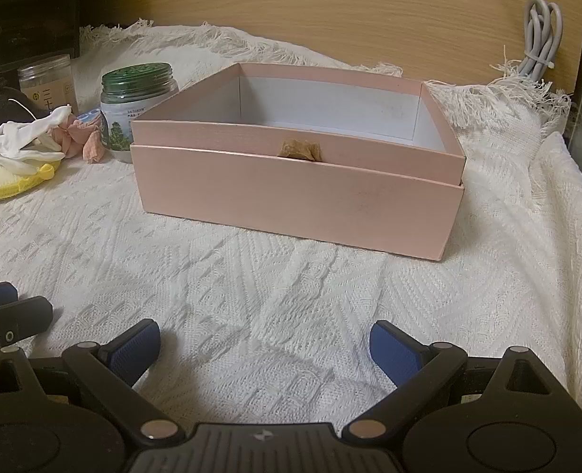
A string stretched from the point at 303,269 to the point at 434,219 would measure 84 millimeters.
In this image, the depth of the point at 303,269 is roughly 214 millimeters.
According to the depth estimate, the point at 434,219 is 208 millimeters from the camera.
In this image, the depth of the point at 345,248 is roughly 232 millimeters.
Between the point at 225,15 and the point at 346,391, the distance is 499 millimeters.
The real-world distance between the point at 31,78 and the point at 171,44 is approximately 204 millimeters.
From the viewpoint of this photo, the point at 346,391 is 149 millimeters away.
